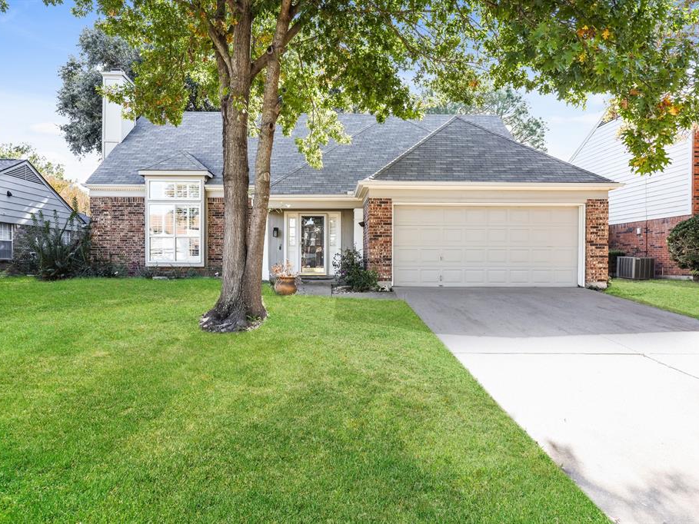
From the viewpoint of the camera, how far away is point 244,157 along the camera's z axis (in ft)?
22.8

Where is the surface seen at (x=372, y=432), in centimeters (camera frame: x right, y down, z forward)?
(18, 132, 318)

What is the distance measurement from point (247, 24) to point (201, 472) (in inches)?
271

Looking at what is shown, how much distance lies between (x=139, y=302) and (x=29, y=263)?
343 inches

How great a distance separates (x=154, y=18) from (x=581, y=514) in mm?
10251

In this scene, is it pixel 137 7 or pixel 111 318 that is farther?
pixel 137 7

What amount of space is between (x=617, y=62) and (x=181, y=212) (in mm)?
12264

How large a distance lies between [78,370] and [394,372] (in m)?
3.45

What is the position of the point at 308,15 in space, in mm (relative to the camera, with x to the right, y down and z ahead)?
(-754, -4534, 7571)

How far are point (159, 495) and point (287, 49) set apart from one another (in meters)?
9.49

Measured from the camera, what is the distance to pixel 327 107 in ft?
33.4

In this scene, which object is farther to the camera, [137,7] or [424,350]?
[137,7]

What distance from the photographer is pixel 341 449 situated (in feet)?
9.63

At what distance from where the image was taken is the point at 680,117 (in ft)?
17.0

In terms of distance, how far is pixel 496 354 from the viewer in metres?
5.39

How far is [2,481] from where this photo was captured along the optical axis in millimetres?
2498

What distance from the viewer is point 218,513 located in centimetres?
222

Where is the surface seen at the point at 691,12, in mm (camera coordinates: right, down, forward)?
(5259, -3839, 6505)

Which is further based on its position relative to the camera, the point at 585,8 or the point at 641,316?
the point at 641,316

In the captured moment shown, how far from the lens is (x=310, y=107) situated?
10249mm

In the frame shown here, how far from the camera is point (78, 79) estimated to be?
22.2m

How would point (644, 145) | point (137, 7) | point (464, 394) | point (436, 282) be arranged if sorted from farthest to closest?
point (436, 282) > point (137, 7) > point (644, 145) > point (464, 394)

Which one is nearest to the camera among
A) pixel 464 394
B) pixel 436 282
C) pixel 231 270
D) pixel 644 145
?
pixel 464 394
